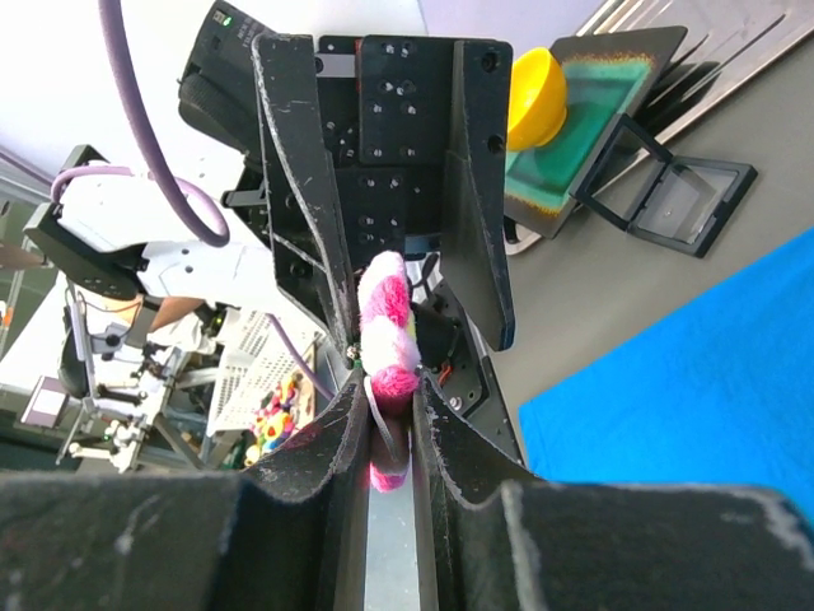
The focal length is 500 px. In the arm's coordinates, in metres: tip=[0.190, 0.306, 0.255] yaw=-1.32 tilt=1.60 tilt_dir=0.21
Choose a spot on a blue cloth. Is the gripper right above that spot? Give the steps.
Blue cloth: at (705, 400)
Where the gripper would land: (777, 537)
Error right in the image: about -0.001 m
Error up in the image: about 0.083 m
Image right, in the arm's axes = (cos(yaw), sin(yaw)) = (cos(-1.32), sin(-1.32)) = (0.248, -0.969)
Image up, in the arm's axes = (-sin(yaw), cos(yaw)) = (0.969, 0.248)
Move = error right * image right + error up * image up = -0.001 * (0.248, -0.969) + 0.083 * (0.969, 0.248) = (0.080, 0.022) m
Goal = tip + move = (0.190, 0.306) + (0.080, 0.022) = (0.270, 0.328) m
Length of the move = sqrt(0.080^2 + 0.022^2) = 0.083 m
Lined up (within 0.02 m)? 0.083 >= 0.02, so no
